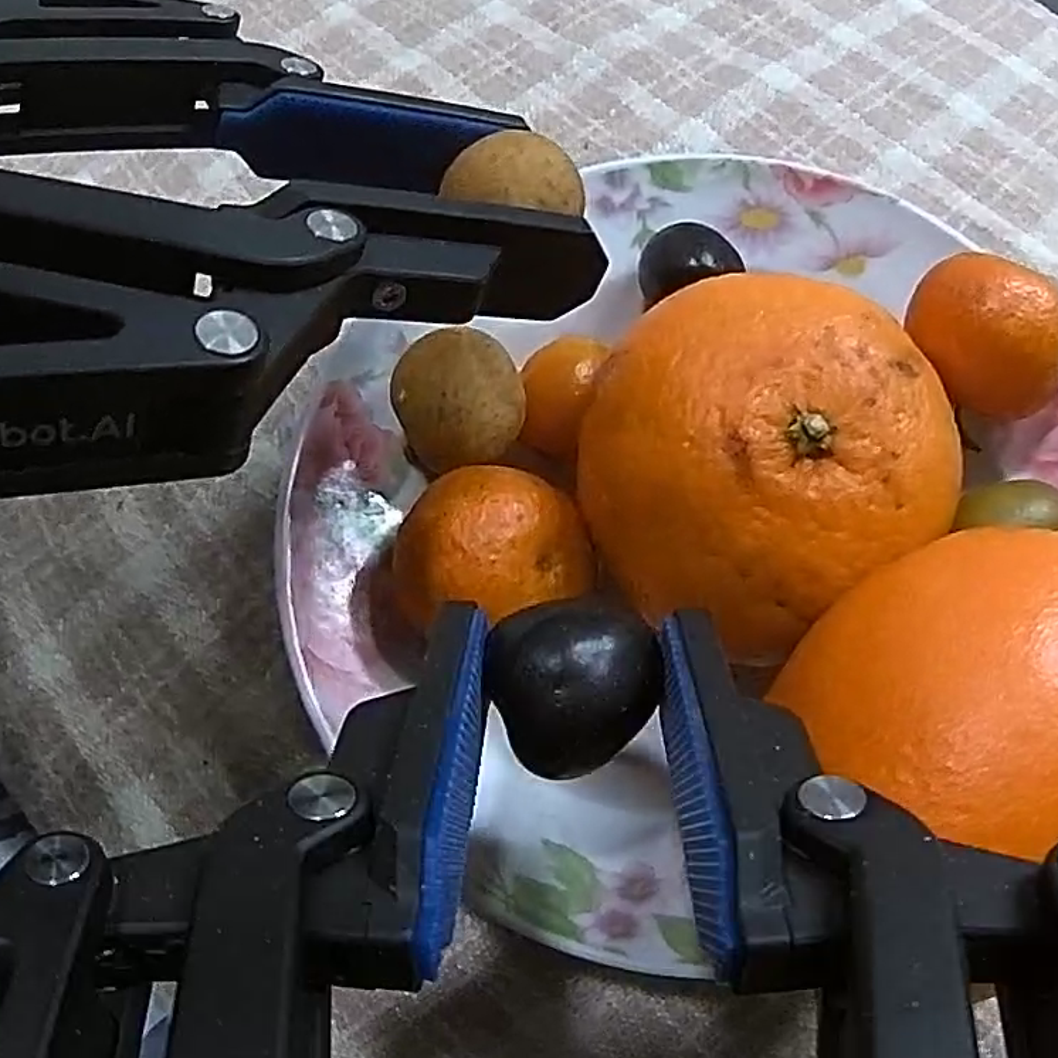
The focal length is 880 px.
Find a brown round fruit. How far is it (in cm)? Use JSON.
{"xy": [458, 402], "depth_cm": 17.1}
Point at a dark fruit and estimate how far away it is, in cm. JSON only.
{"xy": [569, 670], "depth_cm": 10.9}
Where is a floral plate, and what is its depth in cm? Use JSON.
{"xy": [569, 862], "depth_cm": 14.1}
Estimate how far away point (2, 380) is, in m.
0.072
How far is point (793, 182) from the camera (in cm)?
20.5
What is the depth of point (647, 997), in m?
0.149
